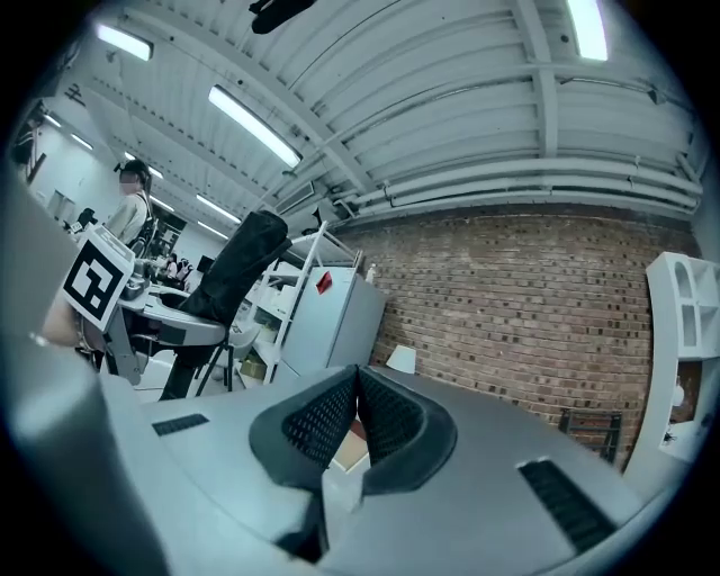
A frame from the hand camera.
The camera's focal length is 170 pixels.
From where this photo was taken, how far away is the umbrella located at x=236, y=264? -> About 7.3 in.
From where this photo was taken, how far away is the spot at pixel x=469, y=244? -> About 50.4 in.
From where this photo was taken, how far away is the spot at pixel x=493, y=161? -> About 44.2 in.
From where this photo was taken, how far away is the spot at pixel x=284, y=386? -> About 3.0 in.
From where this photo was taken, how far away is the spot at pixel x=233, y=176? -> About 83.4 in.
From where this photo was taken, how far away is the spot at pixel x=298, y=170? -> About 79.2 in.
